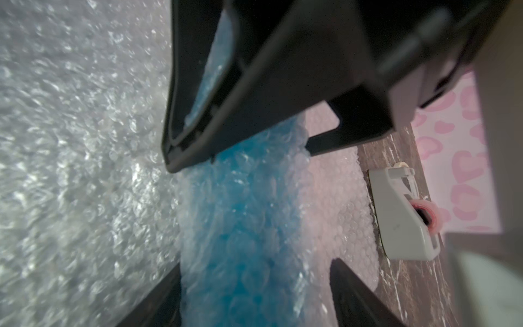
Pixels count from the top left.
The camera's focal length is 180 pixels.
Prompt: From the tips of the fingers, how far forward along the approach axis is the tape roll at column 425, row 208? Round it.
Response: Looks like 13 cm.

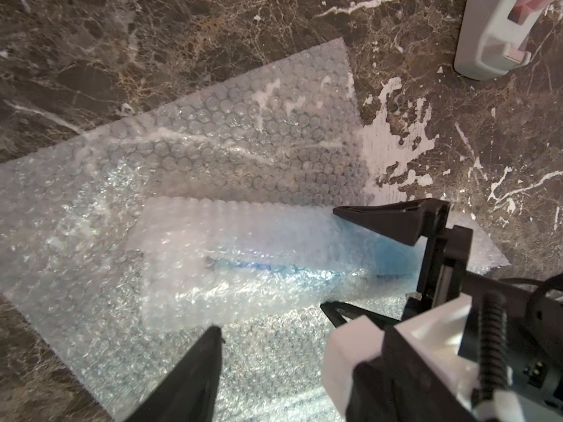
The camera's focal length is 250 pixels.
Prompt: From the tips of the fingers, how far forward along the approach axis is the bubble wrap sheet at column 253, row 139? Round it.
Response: Looks like 15 cm.

